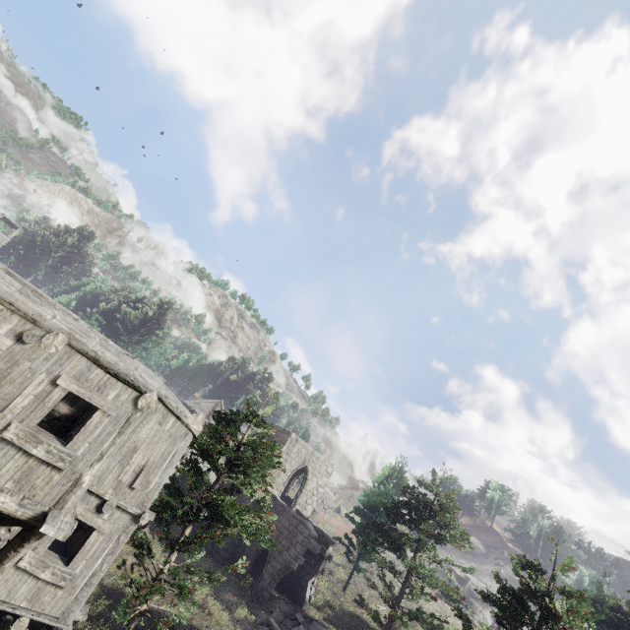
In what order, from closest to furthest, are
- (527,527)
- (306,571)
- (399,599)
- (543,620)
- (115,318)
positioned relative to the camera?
(543,620) → (399,599) → (306,571) → (115,318) → (527,527)

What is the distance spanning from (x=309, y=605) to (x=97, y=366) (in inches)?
921

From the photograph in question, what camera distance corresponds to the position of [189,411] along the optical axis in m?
10.3

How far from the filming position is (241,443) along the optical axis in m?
13.5

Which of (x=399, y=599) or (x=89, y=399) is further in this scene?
(x=399, y=599)

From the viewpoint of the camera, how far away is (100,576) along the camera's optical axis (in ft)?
27.8

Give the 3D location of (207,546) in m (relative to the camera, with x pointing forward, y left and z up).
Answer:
(22.97, 7.86, -16.90)

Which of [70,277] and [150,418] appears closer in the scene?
[150,418]

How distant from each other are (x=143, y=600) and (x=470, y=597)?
1843 inches

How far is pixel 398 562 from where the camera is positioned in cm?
4103

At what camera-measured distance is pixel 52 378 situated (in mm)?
6527

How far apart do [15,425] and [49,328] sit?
6.33 feet

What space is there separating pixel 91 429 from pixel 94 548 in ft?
14.1

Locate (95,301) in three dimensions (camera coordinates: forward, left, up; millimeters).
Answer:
(57250, 39807, 2415)

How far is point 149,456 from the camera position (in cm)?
937

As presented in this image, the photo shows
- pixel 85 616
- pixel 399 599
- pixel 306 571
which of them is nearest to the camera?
pixel 85 616

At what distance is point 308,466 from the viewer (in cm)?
2675

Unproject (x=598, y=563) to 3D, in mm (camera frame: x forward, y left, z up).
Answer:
(77188, -69348, -60906)

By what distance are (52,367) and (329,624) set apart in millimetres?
23727

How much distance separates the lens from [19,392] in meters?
6.21

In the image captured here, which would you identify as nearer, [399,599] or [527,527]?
[399,599]

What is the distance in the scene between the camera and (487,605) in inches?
1540

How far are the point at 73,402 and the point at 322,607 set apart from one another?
21.0m
